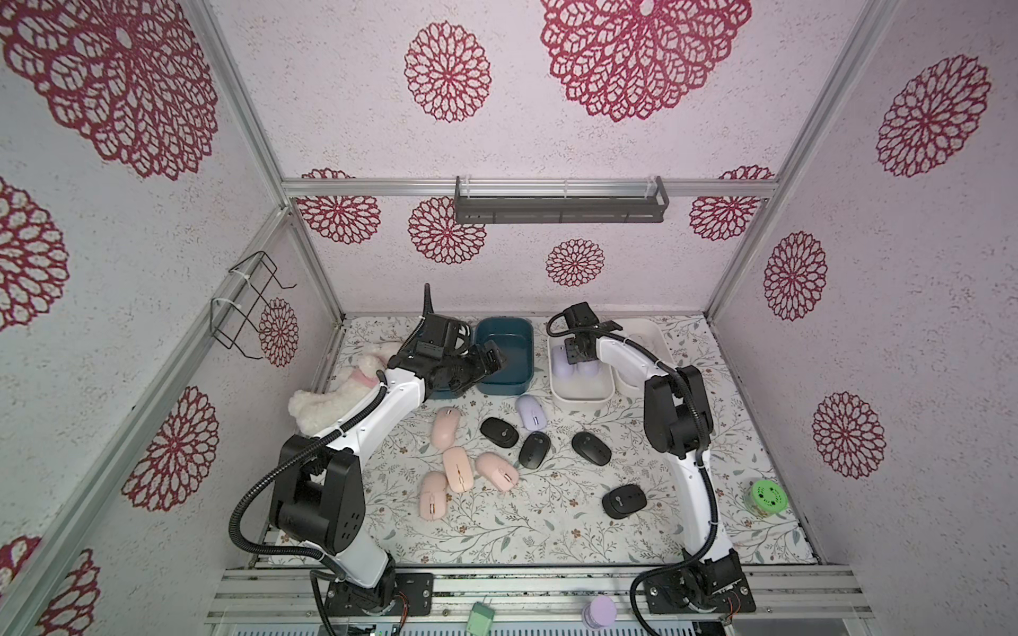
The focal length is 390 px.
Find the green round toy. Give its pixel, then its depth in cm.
(766, 497), 83.0 cm
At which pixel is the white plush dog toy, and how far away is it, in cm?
(301, 404), 95.3 cm
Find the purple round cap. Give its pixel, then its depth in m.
(599, 611), 0.659 m
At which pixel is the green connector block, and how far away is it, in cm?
(481, 617), 71.1 cm
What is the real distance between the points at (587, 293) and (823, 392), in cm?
63.8
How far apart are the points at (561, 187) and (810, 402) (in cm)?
75.2
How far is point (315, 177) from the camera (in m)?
0.942
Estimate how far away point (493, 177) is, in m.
0.939
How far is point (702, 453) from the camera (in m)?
0.645
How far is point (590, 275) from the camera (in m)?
1.181
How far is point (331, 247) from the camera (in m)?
1.089
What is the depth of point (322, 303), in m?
1.199
